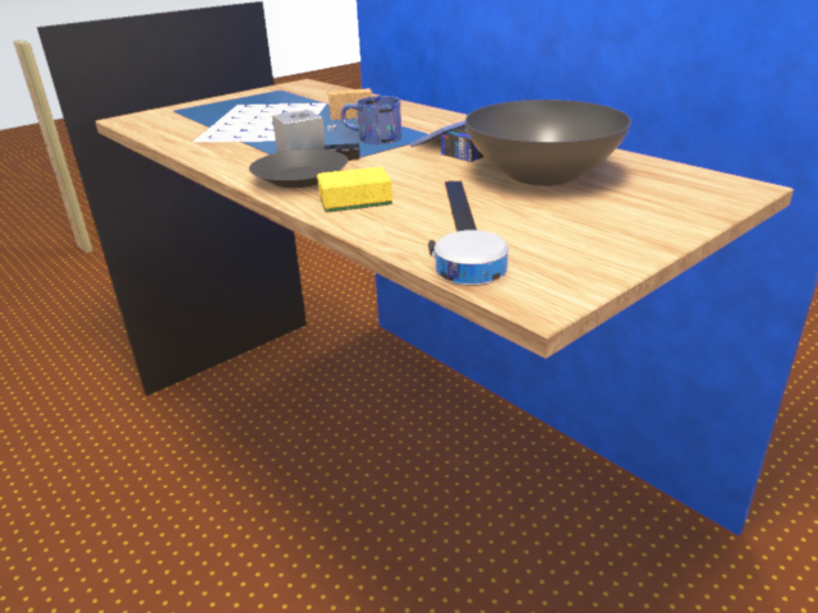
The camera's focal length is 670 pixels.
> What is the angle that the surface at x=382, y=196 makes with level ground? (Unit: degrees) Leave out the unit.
89
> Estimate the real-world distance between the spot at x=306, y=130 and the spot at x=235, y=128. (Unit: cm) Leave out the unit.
29.0
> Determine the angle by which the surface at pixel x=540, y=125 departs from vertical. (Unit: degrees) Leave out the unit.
38
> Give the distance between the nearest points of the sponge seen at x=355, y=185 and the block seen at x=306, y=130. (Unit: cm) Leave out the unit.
19.5
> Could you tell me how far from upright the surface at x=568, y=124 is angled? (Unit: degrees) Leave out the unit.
36
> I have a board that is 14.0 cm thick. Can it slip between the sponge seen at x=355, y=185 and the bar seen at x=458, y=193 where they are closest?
no
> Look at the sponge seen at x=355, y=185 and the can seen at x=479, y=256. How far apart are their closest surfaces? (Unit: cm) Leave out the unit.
19.9
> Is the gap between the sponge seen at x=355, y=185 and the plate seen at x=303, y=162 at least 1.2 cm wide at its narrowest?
yes
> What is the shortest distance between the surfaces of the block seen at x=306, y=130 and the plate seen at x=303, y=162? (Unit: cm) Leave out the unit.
1.5
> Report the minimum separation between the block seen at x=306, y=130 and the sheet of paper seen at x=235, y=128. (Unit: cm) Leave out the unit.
4.7
